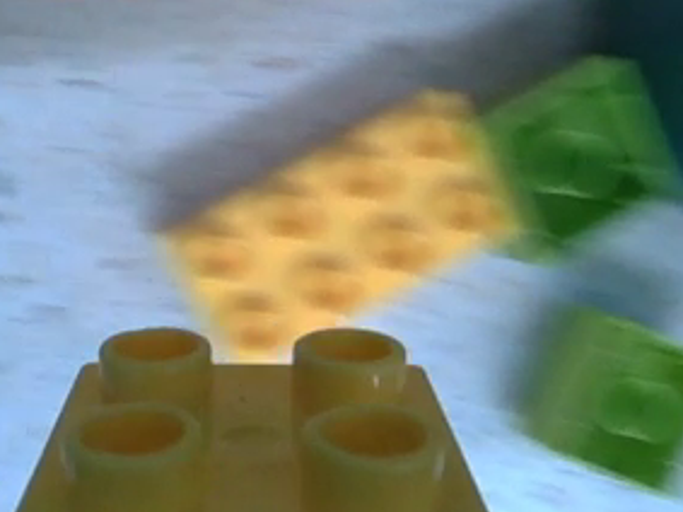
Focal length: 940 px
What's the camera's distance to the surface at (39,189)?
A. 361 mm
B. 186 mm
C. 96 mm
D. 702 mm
B
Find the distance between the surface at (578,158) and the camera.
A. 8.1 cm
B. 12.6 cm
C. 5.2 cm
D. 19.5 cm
D
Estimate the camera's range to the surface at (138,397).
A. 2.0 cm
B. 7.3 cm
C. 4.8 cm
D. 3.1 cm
B
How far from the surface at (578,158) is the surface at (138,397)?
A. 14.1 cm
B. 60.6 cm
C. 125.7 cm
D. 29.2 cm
A
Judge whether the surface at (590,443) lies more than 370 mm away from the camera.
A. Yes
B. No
B
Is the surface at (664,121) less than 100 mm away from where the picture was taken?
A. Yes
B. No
B
